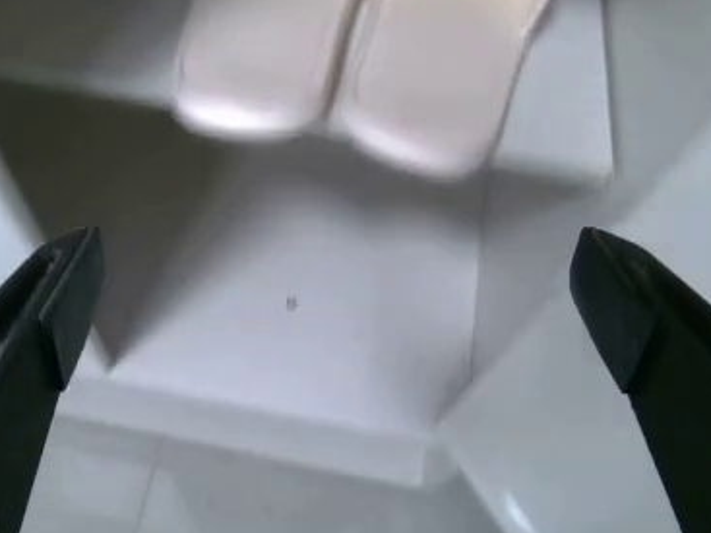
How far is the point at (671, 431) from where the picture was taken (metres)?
roughly 0.103 metres
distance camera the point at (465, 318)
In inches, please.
roughly 18.1 inches
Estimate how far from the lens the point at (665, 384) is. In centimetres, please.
roughly 10.4 centimetres
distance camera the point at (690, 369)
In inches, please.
roughly 3.8 inches
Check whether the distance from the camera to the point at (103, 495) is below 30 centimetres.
no
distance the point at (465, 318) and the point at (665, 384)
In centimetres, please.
roughly 35.8 centimetres
